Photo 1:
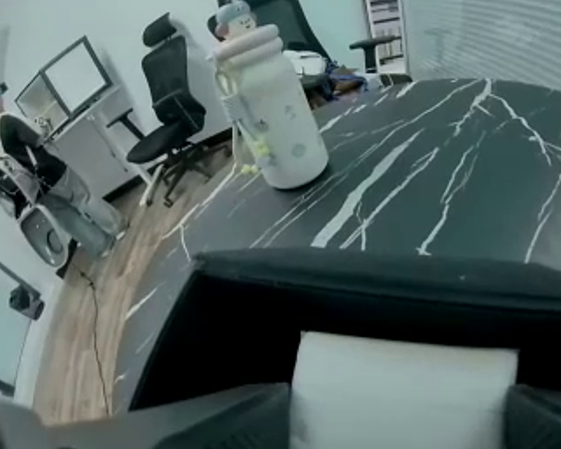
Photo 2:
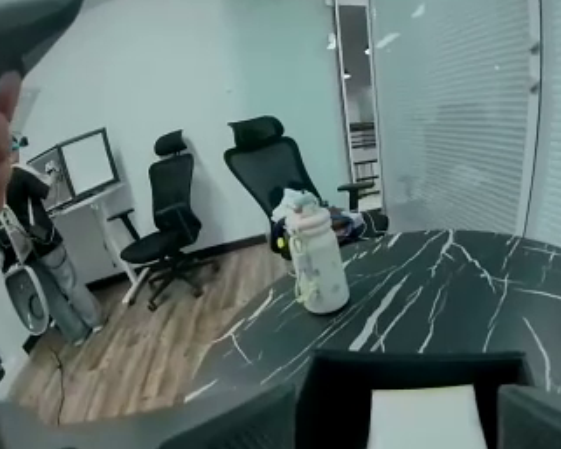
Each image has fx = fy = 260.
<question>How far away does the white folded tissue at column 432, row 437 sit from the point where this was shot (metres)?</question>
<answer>0.134 meters</answer>
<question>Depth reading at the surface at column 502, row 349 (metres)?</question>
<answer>0.228 meters</answer>
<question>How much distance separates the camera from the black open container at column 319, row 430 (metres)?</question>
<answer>0.199 meters</answer>
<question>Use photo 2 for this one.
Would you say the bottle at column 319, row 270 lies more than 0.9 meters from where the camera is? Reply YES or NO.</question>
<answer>NO</answer>
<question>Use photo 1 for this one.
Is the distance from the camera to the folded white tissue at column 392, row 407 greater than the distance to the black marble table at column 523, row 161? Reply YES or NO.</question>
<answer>NO</answer>
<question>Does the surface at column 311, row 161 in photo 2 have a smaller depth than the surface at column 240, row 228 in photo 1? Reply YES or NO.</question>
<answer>NO</answer>
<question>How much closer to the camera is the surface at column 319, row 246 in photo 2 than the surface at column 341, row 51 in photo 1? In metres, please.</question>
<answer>1.620 meters</answer>
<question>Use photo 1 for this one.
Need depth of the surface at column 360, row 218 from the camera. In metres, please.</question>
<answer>0.242 meters</answer>
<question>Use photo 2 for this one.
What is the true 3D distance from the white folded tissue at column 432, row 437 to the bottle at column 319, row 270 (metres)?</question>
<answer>0.274 meters</answer>
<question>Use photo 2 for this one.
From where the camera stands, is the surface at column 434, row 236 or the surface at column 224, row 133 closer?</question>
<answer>the surface at column 434, row 236</answer>
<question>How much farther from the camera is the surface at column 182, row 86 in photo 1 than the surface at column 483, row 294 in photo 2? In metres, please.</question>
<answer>1.625 meters</answer>
